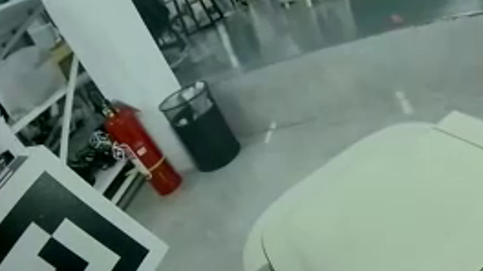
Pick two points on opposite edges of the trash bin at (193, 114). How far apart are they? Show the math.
True size ~ 19.2 cm
Edge pixels: (181, 139), (221, 117)
Size in the image = sqrt((221 - 181)**2 + (139 - 117)**2) = 46 px
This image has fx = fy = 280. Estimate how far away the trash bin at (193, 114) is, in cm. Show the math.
Depth = focal length * true size / size in the image = 280 * 19.2 / 46 = 116.9 cm
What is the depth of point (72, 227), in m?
0.086
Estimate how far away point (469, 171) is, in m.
0.235
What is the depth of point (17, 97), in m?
0.807
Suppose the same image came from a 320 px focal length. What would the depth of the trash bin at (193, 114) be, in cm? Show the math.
Depth = focal length * true size / size in the image = 320 * 19.2 / 46 = 133.6 cm
